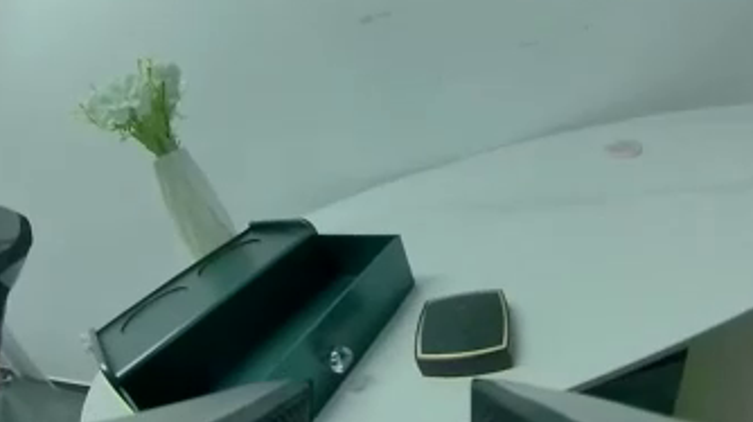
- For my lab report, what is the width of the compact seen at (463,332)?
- 6.3cm
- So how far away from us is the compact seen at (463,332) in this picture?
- 22.2cm
